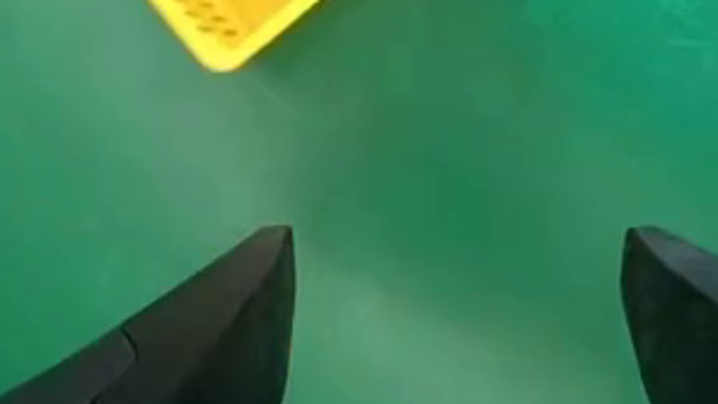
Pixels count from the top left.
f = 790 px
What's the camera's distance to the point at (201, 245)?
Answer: 32.9 cm.
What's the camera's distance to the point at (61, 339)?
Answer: 33.4 cm.
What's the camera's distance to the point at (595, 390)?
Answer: 32.0 cm.
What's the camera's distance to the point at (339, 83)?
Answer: 32.2 cm.
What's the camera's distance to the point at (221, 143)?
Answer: 32.7 cm.
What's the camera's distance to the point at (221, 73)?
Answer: 32.5 cm.
